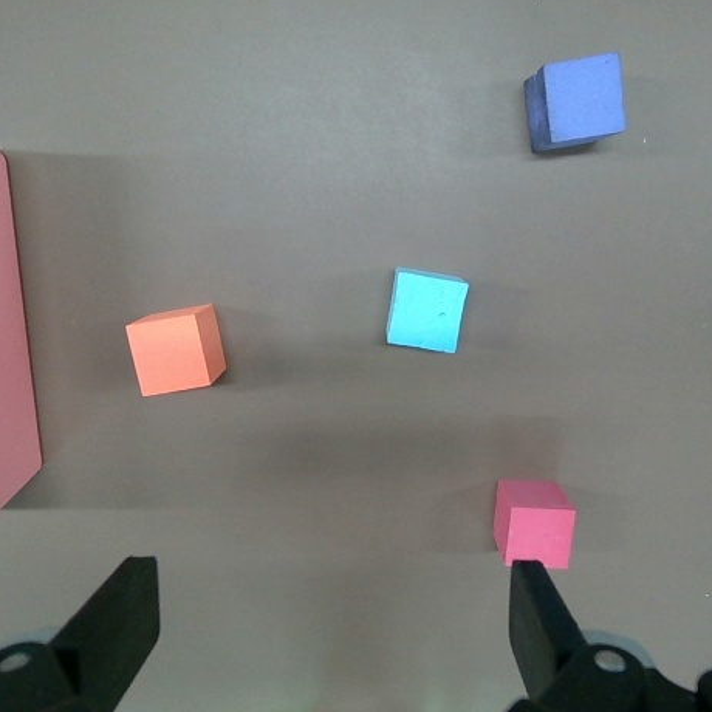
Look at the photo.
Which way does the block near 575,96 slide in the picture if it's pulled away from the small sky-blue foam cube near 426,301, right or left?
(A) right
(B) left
A
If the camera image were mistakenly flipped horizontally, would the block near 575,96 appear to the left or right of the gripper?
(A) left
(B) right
A
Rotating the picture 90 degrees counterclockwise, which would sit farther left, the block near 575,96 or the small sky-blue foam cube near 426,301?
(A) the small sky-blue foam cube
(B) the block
B
